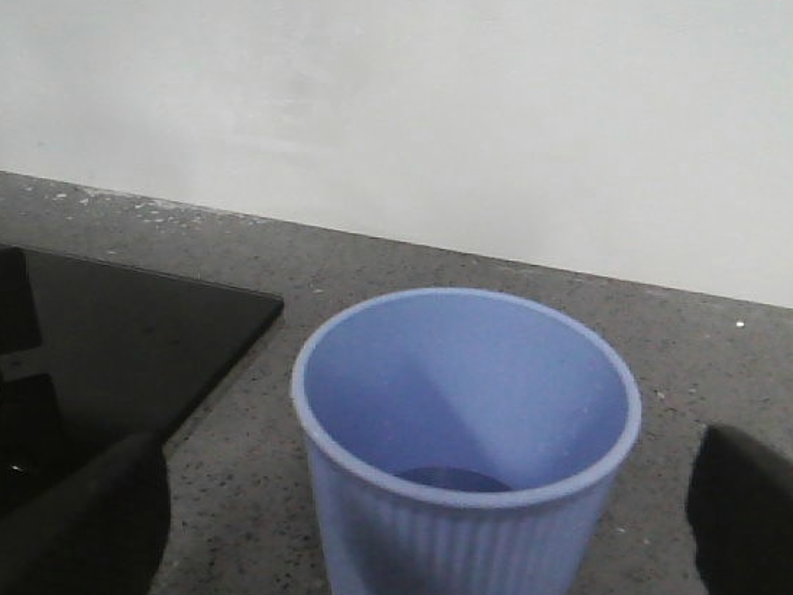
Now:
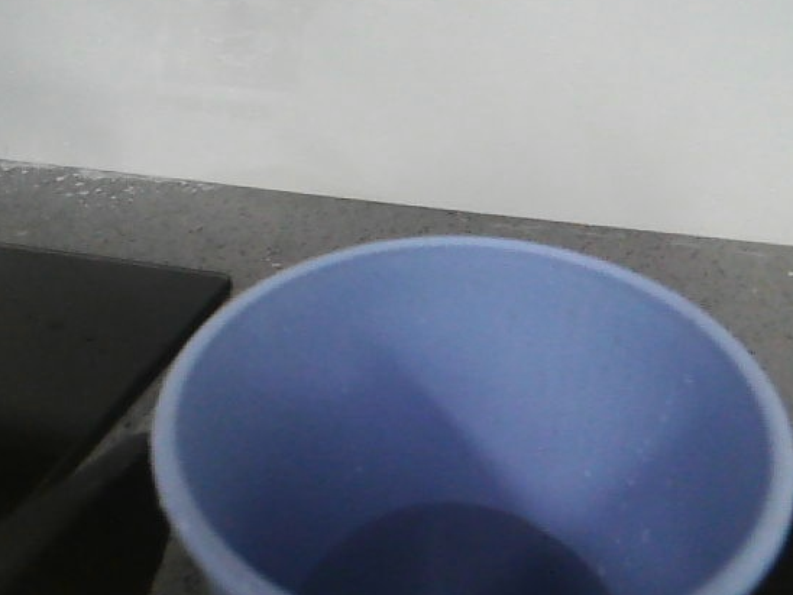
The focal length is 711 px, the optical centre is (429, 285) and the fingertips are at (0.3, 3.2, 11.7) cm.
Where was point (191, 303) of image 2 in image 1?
[254, 318]
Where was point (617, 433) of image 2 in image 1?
[556, 421]
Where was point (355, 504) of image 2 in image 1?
[384, 460]
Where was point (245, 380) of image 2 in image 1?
[328, 374]
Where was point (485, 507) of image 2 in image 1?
[467, 470]
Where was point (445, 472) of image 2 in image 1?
[443, 445]
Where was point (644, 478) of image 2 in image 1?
[573, 450]
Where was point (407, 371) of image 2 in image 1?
[427, 374]
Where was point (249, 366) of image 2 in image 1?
[331, 367]
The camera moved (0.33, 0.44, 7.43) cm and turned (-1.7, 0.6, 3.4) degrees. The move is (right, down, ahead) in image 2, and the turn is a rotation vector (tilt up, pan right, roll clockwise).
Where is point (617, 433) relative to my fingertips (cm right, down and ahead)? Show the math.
Match in image 1: (556, 421)
Lens distortion: small
Without the rotation = (556, 421) rotated by (1.7, -0.6, -3.4) degrees = (555, 392)
Disparity in x = 555 − 617 = -62 px
Pixels from centre = 555 − 429 = 126 px
Depth = (focal length × move right − pixels from centre × move ahead) / disparity = (711 × 0.33 − 126 × 7.43) / (-62) = (234.63 − 936.18) / (-62) = -701.55 / (-62) = 11.3 cm
Right of the camera = (x − centre x) × depth / focal length = (617 − 429) × 11.3 / 711 = 3.0 cm
Down from the camera = (y − centre y) × depth / focal length = (433 − 285) × 11.3 / 711 = 2.4 cm
Offset = (right, down, depth) − fingertips = (3.0, 2.4, 11.3) − (0.3, 3.2, 11.7) = (2.7, -0.8, -0.4) cm
Between the fingers? maybe
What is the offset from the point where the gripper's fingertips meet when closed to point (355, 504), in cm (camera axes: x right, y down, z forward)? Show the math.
Match in image 1: (384, 460)
Lens distortion: small
Without the rotation = (384, 460) rotated by (1.7, -0.6, -3.4) degrees = (387, 440)
Disparity in y = 440 − 504 = -64 px
Pixels from centre = 440 − 285 = 155 px
Depth = (focal length × move down − pixels from centre × move ahead) / disparity = (711 × 0.44 − 155 × 7.43) / (-64) = (312.84 − 1151.65) / (-64) = -838.81 / (-64) = 13.1 cm
Right of the camera = (x − centre x) × depth / focal length = (355 − 429) × 13.1 / 711 = -1.4 cm
Down from the camera = (y − centre y) × depth / focal length = (504 − 285) × 13.1 / 711 = 4.0 cm
Offset = (right, down, depth) − fingertips = (-1.4, 4.0, 13.1) − (0.3, 3.2, 11.7) = (-1.7, 0.8, 1.4) cm
Between the fingers? maybe
